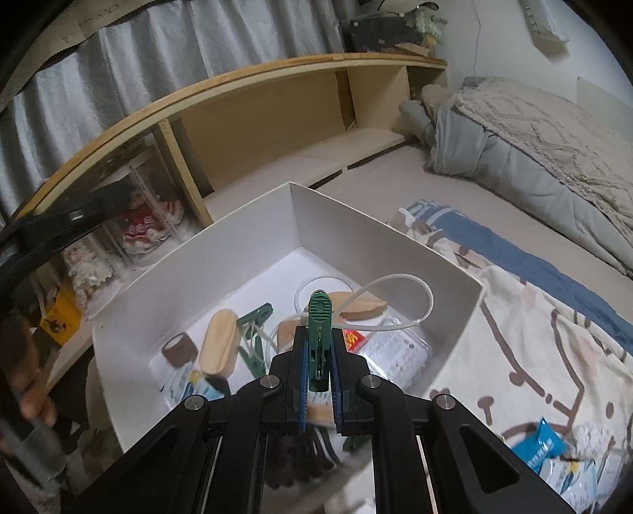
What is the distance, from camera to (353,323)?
279 mm

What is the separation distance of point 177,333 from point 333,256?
243 millimetres

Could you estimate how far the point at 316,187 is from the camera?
55.7 centimetres

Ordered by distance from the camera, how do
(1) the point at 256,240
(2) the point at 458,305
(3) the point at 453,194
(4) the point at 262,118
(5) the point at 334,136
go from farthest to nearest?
(5) the point at 334,136 → (4) the point at 262,118 → (3) the point at 453,194 → (1) the point at 256,240 → (2) the point at 458,305

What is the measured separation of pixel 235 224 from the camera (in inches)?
11.01

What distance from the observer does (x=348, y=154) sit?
617 mm

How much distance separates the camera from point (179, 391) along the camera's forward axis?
22.7cm

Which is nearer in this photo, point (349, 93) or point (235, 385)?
point (235, 385)

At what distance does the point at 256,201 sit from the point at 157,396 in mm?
276

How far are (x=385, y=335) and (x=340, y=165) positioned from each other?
46.1 centimetres

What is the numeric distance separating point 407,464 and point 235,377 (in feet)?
0.82

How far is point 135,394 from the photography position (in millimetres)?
183

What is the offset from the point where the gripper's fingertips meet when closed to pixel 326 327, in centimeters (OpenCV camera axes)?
(0.3, -1.0, -1.5)

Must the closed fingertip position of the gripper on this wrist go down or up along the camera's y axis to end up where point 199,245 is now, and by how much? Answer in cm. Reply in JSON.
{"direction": "up", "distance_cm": 6.8}

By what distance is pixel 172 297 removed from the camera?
0.26m

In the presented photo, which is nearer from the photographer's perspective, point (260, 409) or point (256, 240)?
point (260, 409)

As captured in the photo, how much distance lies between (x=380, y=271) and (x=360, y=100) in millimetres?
780

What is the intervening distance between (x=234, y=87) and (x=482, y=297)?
0.47 metres

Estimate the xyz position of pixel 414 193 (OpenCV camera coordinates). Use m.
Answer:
(0.208, -0.172, 0.485)

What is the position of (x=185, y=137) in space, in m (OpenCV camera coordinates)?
(-0.346, -0.354, 0.499)

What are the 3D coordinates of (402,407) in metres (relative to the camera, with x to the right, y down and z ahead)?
(0.026, 0.042, 0.065)

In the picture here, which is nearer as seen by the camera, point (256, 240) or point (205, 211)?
point (256, 240)

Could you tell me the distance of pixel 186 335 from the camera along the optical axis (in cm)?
26.2

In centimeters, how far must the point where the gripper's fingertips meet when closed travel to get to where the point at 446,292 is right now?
14.6

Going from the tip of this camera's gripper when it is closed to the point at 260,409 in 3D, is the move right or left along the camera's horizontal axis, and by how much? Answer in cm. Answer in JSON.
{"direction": "left", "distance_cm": 1.9}

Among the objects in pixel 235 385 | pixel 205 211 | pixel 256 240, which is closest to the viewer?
pixel 235 385

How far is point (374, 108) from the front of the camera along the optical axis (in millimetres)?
711
